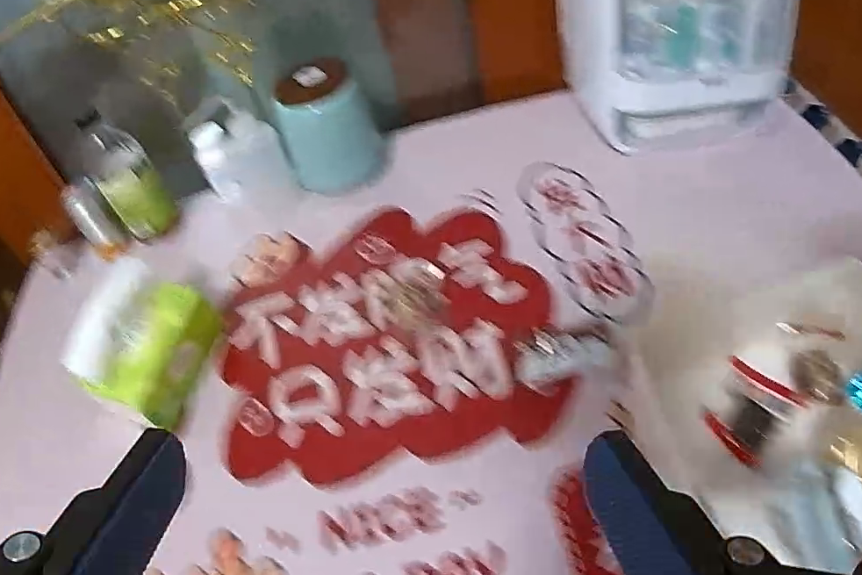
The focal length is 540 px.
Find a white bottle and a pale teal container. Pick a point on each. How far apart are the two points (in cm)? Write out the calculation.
White bottle: at (242, 161), depth ~ 58.0 cm
Pale teal container: at (326, 125), depth ~ 56.2 cm
Offset across the image ~ 10.1 cm
Depth offset = 58.0 - 56.2 = 1.8 cm
Straight-line distance = sqrt(offset across the image**2 + depth offset**2) = sqrt(10.1**2 + 1.8**2) = 10.3 cm
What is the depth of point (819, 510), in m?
0.23
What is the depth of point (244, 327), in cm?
54.0
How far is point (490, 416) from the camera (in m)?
0.42
